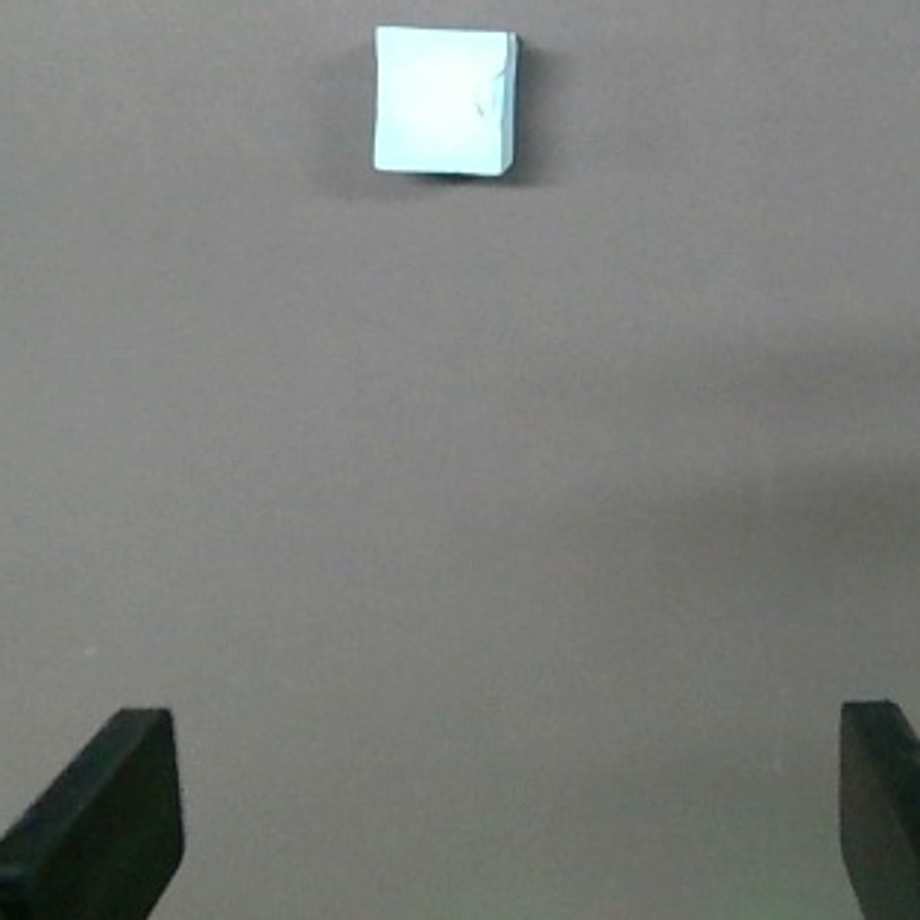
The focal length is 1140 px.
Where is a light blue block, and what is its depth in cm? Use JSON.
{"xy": [443, 80], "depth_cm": 51.3}
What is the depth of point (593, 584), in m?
0.613
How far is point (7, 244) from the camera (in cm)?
57.5
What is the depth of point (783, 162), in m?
0.561
